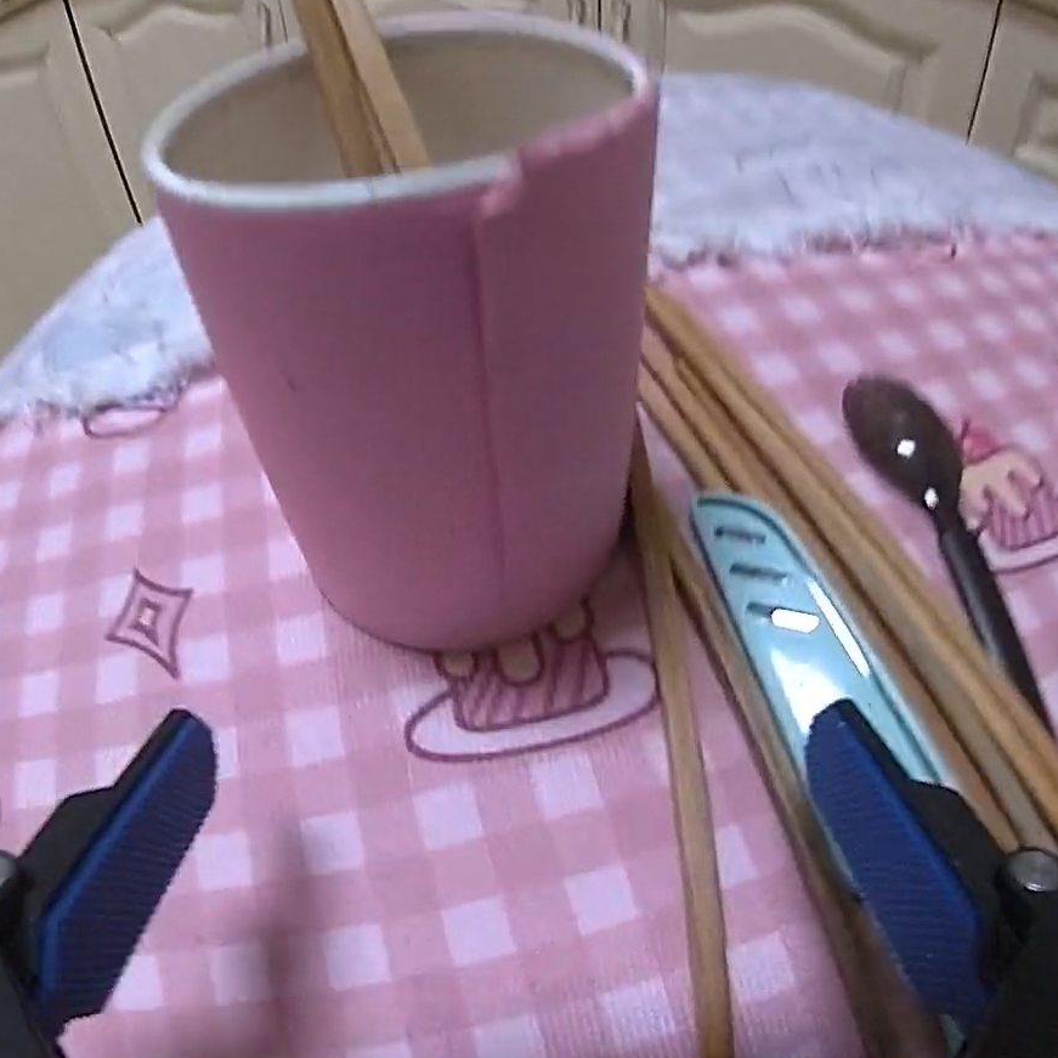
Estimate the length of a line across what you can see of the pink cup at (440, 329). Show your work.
True size ≈ 6.8 cm
Edge pixels: (233, 397), (646, 263)
Size in the image = √((646 - 233)² + (397 - 263)²) = 434 px
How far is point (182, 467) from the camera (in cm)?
20.1
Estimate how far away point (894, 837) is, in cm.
8.1
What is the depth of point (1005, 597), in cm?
16.0
